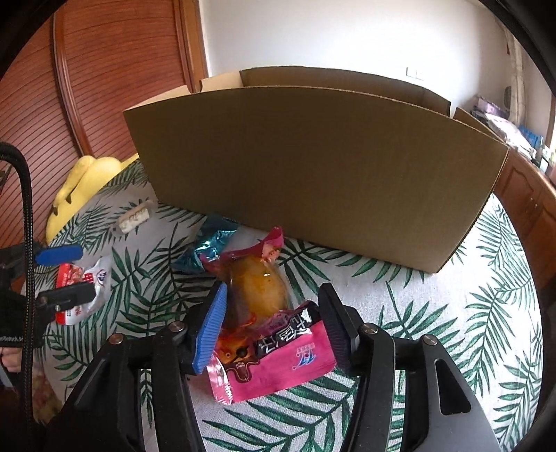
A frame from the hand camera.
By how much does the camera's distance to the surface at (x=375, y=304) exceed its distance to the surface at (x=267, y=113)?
2.7 cm.
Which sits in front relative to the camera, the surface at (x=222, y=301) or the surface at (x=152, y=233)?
The surface at (x=222, y=301).
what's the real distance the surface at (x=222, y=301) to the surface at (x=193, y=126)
11.6 cm.
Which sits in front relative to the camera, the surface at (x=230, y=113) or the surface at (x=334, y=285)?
The surface at (x=230, y=113).
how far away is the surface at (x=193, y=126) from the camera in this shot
13.0 cm.
